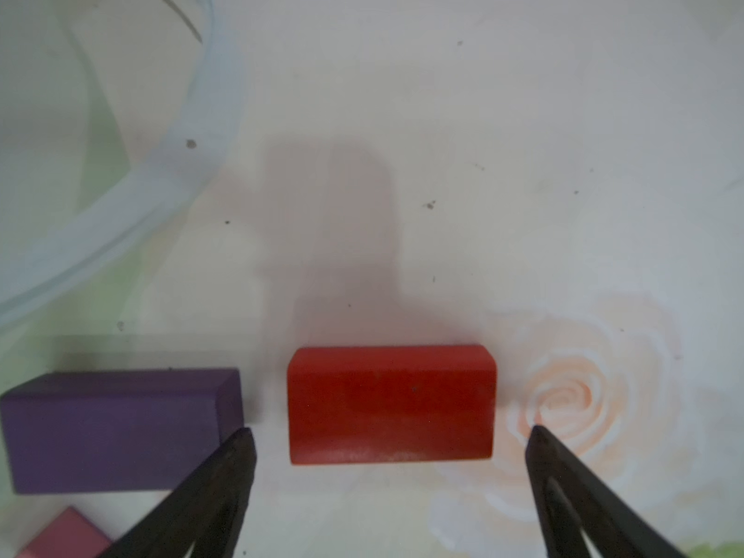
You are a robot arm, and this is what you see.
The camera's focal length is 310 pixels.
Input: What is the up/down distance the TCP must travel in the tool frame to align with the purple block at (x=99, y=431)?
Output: Up by 0.3 inches
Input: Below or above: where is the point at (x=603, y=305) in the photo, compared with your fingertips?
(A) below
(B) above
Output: B
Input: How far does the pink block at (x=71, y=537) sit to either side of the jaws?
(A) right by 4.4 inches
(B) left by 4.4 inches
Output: B
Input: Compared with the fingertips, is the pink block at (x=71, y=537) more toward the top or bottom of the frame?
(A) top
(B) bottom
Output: B
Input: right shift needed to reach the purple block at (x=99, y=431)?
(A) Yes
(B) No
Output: B
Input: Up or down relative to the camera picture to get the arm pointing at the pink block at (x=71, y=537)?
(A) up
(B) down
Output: B
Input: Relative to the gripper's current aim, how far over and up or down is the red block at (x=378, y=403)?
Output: Left by 0.2 inches; up by 0.5 inches
